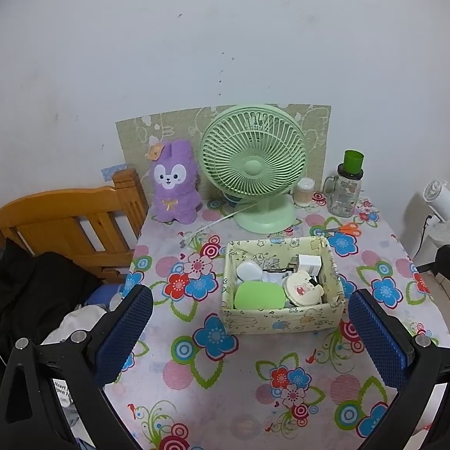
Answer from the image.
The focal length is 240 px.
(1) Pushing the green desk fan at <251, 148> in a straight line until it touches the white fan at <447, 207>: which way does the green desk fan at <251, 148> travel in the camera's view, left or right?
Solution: Right.
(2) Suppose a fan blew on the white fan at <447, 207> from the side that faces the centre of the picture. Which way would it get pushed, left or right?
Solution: Right.
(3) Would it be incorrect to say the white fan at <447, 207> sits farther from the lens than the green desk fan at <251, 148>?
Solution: No.
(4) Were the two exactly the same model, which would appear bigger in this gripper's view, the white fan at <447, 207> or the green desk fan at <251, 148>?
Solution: The green desk fan.
